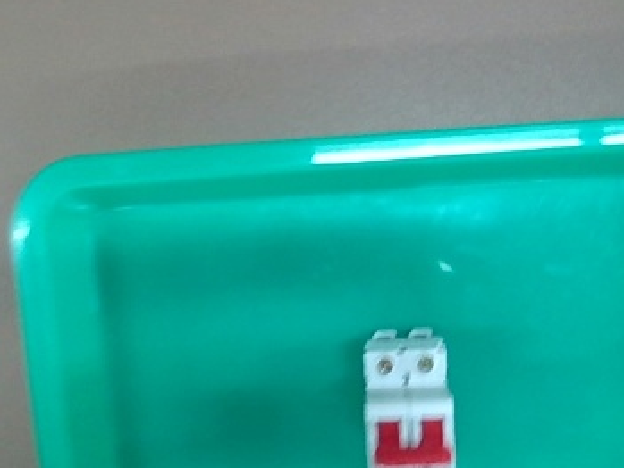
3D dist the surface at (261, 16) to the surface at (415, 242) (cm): 13
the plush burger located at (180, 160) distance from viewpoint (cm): Plush burger not visible
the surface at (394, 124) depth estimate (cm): 33
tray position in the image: (158, 318)
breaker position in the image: (410, 449)
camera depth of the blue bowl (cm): Not in this picture
